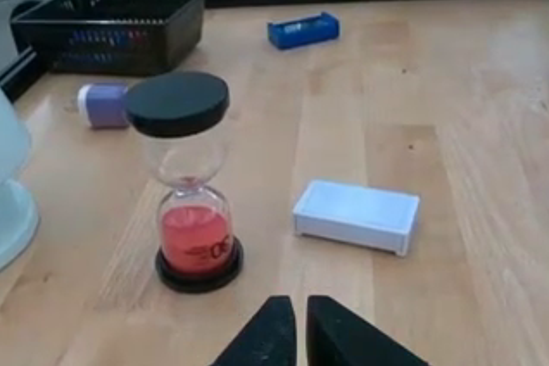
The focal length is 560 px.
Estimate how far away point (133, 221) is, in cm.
33.2
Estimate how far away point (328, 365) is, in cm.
8.7
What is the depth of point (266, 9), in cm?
61.9
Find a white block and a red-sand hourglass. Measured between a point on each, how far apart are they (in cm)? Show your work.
White block: at (356, 218), depth: about 28.9 cm
Red-sand hourglass: at (187, 183), depth: about 25.5 cm
Difference in the image plane: about 8.5 cm
Depth difference = 28.9 - 25.5 = 3.4 cm
Straight-line distance = sqrt(difference in the image plane^2 + depth difference^2) = sqrt(8.5^2 + 3.4^2) = 9.2 cm
